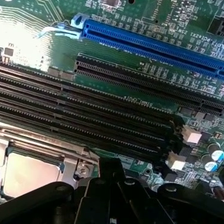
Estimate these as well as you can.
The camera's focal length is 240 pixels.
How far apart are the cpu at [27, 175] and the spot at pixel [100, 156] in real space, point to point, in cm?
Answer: 5.6 cm
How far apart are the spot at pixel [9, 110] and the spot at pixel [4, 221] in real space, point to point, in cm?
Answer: 9.0 cm
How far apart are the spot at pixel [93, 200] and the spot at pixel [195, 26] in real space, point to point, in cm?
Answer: 10.3 cm
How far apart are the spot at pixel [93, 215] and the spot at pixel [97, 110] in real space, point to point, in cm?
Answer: 7.6 cm
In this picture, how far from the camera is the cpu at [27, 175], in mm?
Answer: 171 mm
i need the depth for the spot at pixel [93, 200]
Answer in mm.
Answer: 95 mm
